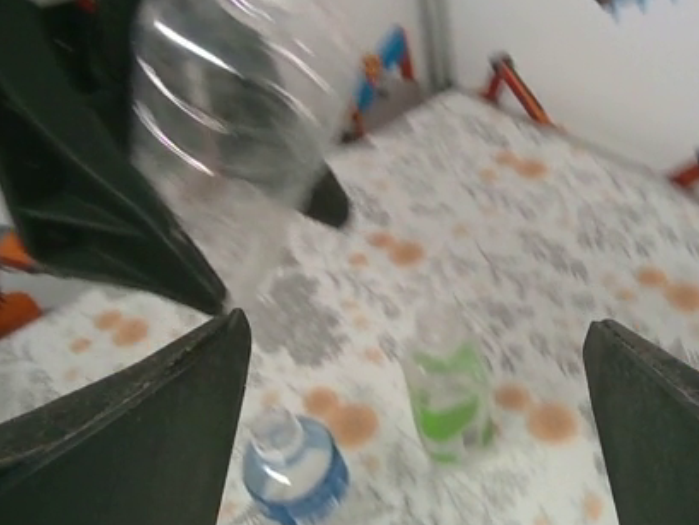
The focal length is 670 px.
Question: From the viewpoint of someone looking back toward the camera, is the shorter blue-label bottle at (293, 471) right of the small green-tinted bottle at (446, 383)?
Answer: yes

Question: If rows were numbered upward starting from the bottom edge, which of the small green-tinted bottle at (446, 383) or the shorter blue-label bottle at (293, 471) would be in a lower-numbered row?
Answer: the shorter blue-label bottle

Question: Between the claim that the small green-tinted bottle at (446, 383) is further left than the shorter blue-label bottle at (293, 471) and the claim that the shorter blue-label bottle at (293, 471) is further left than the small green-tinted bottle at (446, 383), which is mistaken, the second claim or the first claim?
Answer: the first claim

